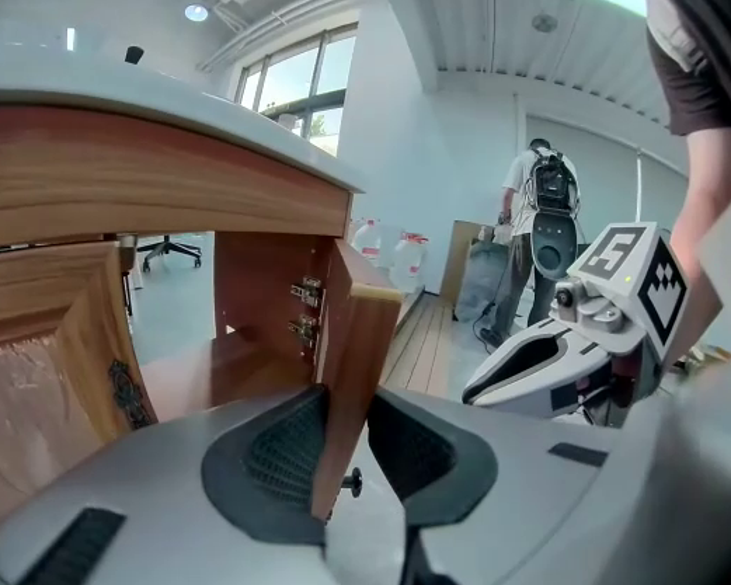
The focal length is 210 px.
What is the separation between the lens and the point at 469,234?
2.29 m

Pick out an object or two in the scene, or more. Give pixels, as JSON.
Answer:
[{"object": "person", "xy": [517, 173]}, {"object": "small dark knob", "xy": [352, 481]}]

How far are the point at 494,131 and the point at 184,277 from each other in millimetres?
3343

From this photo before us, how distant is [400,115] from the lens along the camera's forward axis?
225.9 cm

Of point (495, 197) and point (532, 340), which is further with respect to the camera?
point (495, 197)

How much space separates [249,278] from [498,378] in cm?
46.9

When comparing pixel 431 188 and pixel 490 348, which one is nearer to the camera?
pixel 490 348

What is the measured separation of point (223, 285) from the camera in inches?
18.76

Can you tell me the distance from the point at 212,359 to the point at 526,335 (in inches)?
18.87

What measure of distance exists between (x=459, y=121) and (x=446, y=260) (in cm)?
173.7

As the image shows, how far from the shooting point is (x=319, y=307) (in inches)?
14.21

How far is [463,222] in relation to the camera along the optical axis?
2.29m

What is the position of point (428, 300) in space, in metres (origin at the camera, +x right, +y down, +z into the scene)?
(0.682, 0.094, 2.271)

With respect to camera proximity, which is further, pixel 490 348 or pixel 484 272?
pixel 484 272

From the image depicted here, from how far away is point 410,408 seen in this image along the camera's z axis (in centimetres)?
8.2

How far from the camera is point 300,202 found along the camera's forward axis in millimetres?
219

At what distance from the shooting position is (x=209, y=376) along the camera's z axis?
0.985ft

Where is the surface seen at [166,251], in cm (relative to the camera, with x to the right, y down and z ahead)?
(-154.7, -30.2, 122.9)
